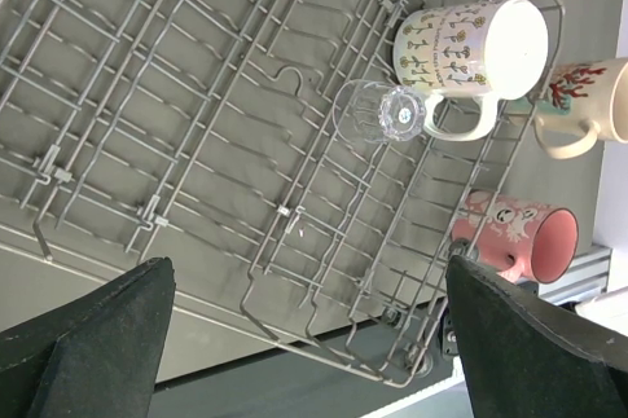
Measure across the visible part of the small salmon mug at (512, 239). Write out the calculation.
True size ≈ 13.6 cm
Edge pixels: (454, 226), (574, 253)
Size in the image = √((574 − 454)² + (253 − 226)²) = 123 px
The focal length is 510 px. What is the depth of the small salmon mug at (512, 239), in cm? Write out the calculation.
Depth = focal length × true size ÷ size in the image = 510 × 13.6 ÷ 123 = 56.4 cm
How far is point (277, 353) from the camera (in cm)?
52.5
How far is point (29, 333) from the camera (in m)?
0.090
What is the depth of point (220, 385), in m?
0.492
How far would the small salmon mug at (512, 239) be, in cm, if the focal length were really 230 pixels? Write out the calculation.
Depth = focal length × true size ÷ size in the image = 230 × 13.6 ÷ 123 = 25.4 cm
